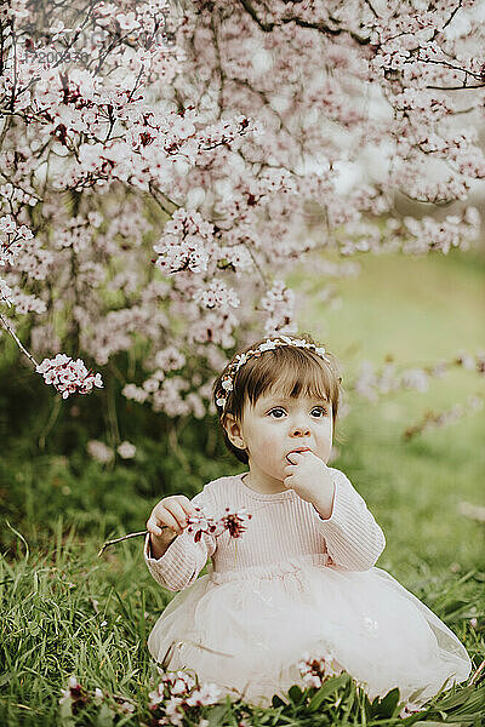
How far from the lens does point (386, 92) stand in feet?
8.75

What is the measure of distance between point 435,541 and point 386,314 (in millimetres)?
6006

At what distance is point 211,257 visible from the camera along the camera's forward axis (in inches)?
101

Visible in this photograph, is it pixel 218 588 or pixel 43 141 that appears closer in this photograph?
pixel 218 588

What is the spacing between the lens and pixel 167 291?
3312 millimetres

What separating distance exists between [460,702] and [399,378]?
2.18m

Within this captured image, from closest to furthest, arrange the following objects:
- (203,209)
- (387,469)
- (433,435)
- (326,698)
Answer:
(326,698), (203,209), (387,469), (433,435)

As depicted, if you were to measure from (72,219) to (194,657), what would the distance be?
1.42 meters

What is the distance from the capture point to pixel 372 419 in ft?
18.1

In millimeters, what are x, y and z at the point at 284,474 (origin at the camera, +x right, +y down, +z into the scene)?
(104, 275, 2051)

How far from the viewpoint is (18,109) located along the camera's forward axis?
2037mm

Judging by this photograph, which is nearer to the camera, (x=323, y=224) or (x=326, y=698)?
(x=326, y=698)

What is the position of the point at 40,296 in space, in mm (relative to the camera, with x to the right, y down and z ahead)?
(-742, -247, 3047)

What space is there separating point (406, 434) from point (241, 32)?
7.05 ft

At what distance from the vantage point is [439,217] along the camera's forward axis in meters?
5.86

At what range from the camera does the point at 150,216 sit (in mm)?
3295

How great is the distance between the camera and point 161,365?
3.27 m

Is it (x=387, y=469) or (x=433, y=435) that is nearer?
(x=387, y=469)

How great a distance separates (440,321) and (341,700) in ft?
27.8

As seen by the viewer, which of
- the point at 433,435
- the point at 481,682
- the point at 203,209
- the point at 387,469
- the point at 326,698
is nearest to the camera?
the point at 326,698

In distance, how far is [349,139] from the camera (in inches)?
122

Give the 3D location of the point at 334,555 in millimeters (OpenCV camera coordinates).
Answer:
(224, 471, 2031)

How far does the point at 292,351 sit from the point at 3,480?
1869 mm
